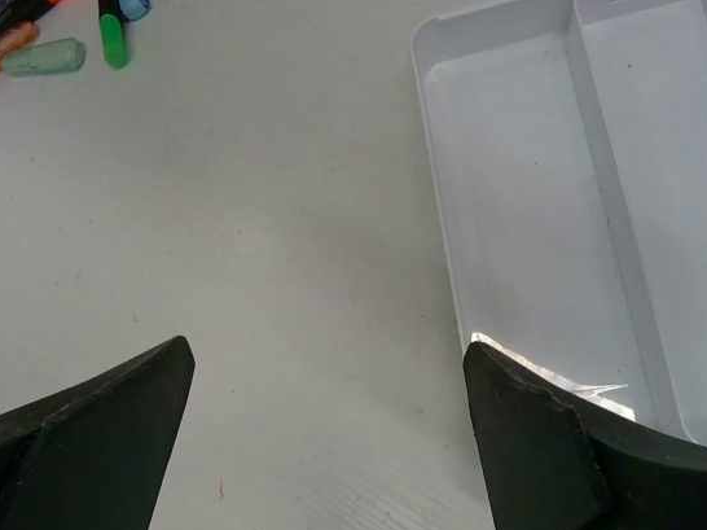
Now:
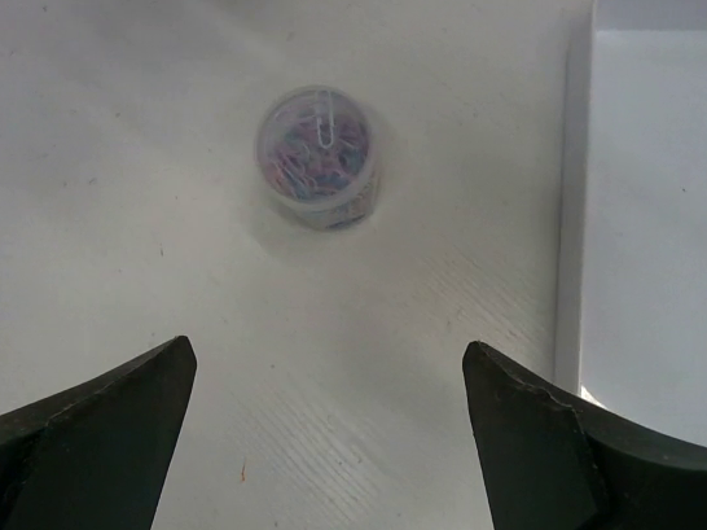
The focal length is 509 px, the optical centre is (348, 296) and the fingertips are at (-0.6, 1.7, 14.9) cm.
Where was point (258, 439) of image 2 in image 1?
[231, 459]
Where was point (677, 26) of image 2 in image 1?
[494, 45]
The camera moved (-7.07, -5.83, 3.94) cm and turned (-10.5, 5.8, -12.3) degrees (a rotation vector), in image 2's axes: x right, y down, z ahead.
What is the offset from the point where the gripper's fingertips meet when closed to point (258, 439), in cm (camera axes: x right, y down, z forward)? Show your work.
In image 1: (231, 459)
Lens distortion: small
Corrected for the turn = (231, 459) rotated by (10.5, -5.8, 12.3) degrees = (158, 331)
Disparity in y = 331 - 439 = -108 px
Pixels from centre = 331 - 296 = 35 px
Depth = (focal length × move down - pixels from centre × move ahead) / disparity = (509 × (-5.83) - 35 × 3.94) / (-108) = (-2967.47 - 137.9) / (-108) = -3105.37 / (-108) = 28.8 cm
Right of the camera = (x - centre x) × depth / focal length = (258 - 348) × 28.8 / 509 = -5.1 cm
Down from the camera = (y - centre y) × depth / focal length = (439 - 296) × 28.8 / 509 = 8.1 cm
Offset = (right, down, depth) - fingertips = (-5.1, 8.1, 28.8) - (-0.6, 1.7, 14.9) = (-4.5, 6.4, 13.9) cm
Between the fingers? no
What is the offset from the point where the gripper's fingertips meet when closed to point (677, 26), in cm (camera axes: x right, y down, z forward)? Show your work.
In image 1: (494, 45)
Lens distortion: small
Corrected for the turn = (494, 45) rotated by (10.5, -5.8, 12.3) degrees = (516, -37)
Disparity in x = 516 - 677 = -161 px
Pixels from centre = 516 - 348 = 168 px
Depth = (focal length × move right - pixels from centre × move ahead) / disparity = (509 × (-7.07) - 168 × 3.94) / (-161) = (-3598.63 - 661.92) / (-161) = -4260.55 / (-161) = 26.5 cm
Right of the camera ≈ 17.4 cm
Down from the camera ≈ -14.3 cm
Offset = (right, down, depth) - fingertips = (17.4, -14.3, 26.5) - (-0.6, 1.7, 14.9) = (18.0, -16.0, 11.6) cm
Between the fingers? no
